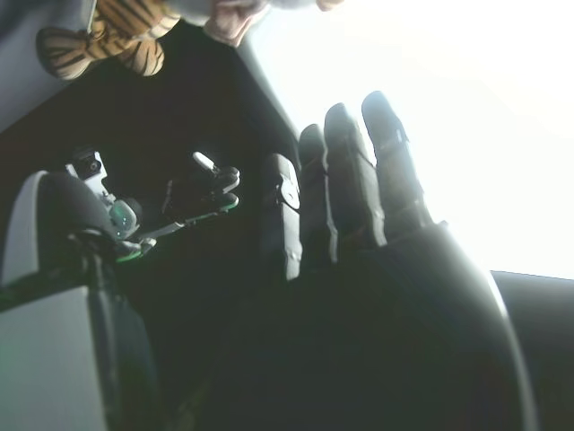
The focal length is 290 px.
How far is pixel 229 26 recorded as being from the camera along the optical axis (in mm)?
222
